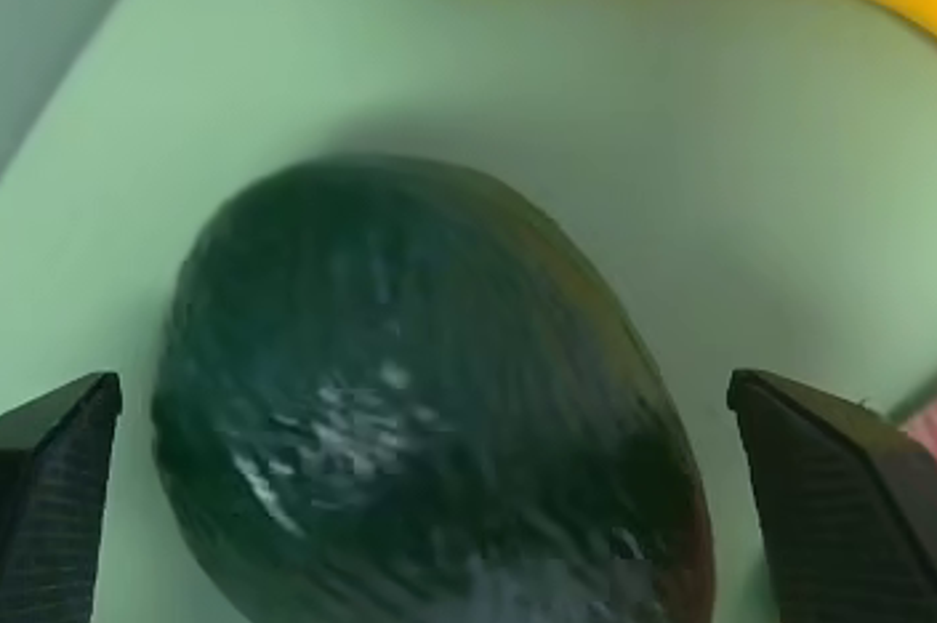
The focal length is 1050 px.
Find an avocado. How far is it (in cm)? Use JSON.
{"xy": [421, 451], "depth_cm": 10.9}
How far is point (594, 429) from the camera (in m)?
0.116
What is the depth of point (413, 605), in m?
0.113
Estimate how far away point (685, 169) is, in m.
0.167
